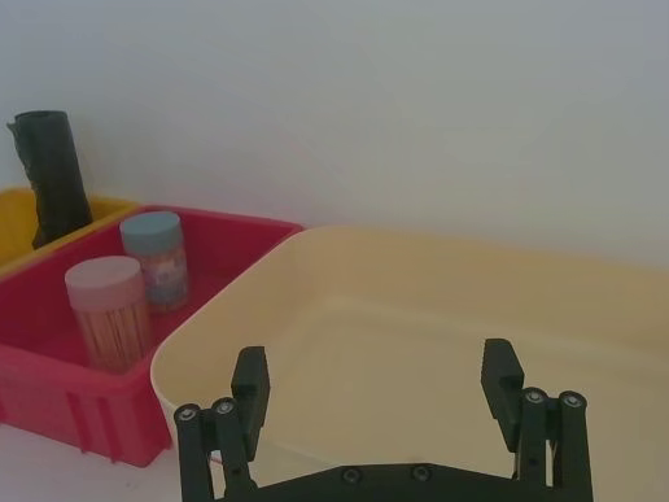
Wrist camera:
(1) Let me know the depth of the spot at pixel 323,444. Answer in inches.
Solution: Approximately 12.9 in
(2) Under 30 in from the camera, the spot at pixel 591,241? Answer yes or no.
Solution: Yes
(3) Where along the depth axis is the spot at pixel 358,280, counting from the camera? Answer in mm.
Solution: Approximately 456 mm
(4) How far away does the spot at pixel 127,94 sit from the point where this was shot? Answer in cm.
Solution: Approximately 49.8 cm
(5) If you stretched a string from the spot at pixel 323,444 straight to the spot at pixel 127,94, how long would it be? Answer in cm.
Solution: Approximately 37.7 cm
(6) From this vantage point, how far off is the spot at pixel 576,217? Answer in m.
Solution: Approximately 0.384 m
